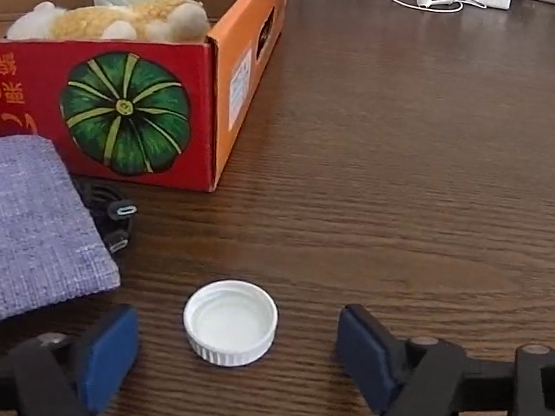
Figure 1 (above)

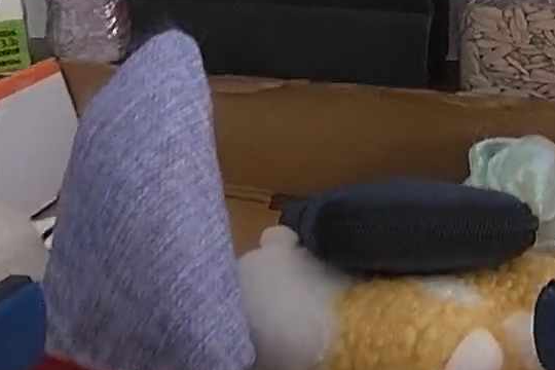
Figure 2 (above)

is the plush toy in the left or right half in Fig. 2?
right
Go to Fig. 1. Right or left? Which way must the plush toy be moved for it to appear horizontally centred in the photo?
right
